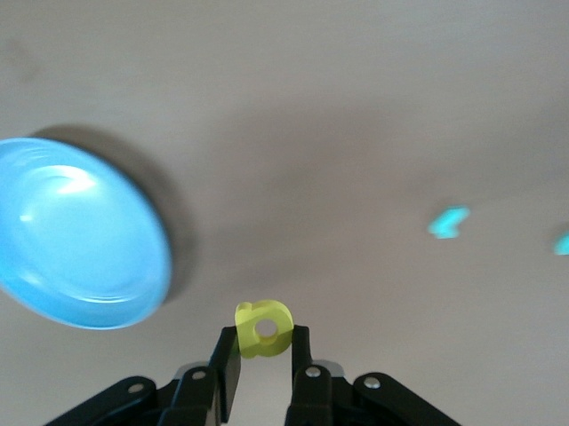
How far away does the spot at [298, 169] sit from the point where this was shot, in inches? About 10.9 inches
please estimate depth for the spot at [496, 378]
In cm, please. About 33.7 centimeters
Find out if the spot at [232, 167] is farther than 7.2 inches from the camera Yep
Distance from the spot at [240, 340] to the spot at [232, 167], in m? About 0.163 meters
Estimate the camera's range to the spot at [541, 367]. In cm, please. About 32.4 centimeters
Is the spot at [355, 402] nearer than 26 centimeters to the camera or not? Yep
